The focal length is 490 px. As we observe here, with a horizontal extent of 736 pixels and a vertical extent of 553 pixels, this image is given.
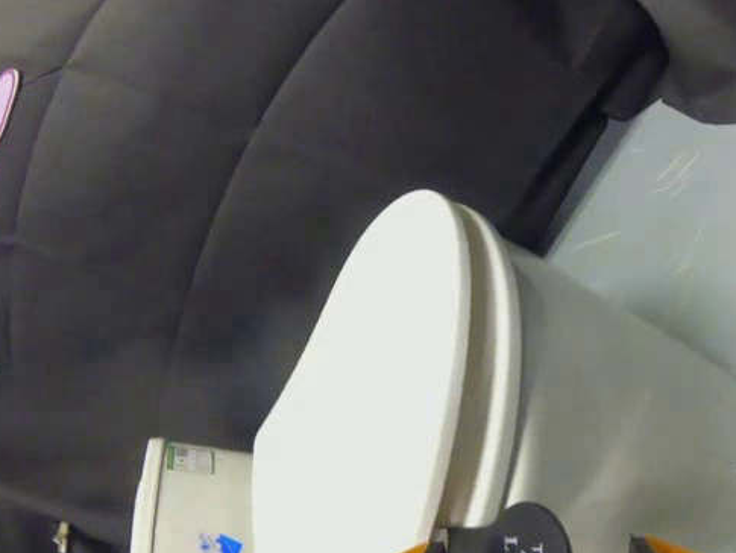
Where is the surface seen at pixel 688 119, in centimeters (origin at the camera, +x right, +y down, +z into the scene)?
(57.7, -37.8, 75.2)

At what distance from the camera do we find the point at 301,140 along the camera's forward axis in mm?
787

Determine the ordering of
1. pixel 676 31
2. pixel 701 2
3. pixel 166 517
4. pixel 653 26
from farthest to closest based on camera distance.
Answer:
pixel 653 26
pixel 676 31
pixel 701 2
pixel 166 517

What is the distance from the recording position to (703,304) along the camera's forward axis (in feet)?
1.887

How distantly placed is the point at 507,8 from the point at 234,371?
3.097 feet

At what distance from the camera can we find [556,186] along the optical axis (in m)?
0.984

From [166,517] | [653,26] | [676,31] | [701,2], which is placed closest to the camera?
[166,517]

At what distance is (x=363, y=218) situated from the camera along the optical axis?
0.888m

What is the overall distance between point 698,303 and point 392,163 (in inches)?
22.38

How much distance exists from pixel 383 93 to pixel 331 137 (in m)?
0.117

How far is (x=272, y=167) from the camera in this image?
803mm

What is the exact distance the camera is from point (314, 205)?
85.6 centimetres

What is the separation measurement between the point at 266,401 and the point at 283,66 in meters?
0.777

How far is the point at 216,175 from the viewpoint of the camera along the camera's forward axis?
788mm

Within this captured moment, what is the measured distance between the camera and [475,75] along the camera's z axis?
0.774 metres

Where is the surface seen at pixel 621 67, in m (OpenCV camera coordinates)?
(0.466, -0.517, 0.823)

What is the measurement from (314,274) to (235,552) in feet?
1.928

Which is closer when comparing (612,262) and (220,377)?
(612,262)

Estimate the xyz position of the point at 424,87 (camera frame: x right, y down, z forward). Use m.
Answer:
(0.069, -0.367, 0.773)

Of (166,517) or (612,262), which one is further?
(612,262)

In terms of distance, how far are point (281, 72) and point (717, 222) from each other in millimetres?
742

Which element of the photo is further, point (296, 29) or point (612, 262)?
point (612, 262)

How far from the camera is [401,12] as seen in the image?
2.264 ft
